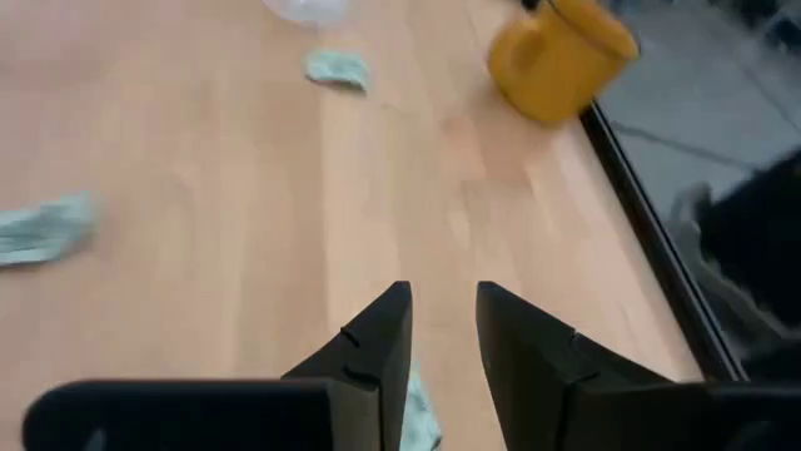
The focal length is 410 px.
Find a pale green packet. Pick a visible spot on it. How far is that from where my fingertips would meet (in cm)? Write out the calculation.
Where the fingertips would meet: pixel (441, 296), depth ≈ 10.9 cm
Pale green packet: pixel (332, 67), depth ≈ 33.4 cm
Forward = object depth - fingertip depth = 33.4 - 10.9 = 22.5 cm
Right of the fingertips ≈ -6.9 cm
Down from the fingertips ≈ -15.1 cm
Straight-line distance = √(forward² + right² + down²) = √(22.5² + (-6.9)² + (-15.1)²) = 28.0 cm
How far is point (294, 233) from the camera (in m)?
0.244
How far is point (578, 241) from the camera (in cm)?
34.8
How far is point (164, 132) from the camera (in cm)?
24.5
